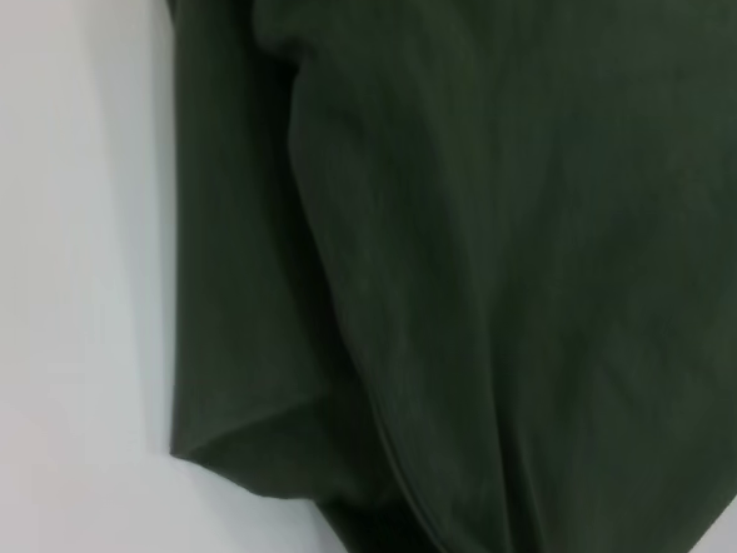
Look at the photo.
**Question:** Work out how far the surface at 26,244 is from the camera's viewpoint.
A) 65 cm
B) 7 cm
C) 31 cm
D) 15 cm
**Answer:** D)

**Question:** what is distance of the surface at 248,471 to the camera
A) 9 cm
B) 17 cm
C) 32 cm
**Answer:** B)

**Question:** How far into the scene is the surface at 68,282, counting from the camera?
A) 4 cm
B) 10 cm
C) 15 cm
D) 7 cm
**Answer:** C)

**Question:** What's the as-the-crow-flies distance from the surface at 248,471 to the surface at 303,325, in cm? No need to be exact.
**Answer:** 3 cm

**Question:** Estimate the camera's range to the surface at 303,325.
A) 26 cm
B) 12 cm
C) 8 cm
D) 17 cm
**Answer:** D)

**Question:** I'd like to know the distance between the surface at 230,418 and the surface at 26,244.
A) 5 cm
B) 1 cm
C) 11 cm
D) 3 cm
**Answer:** A)

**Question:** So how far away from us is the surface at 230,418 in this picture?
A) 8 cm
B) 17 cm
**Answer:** B)

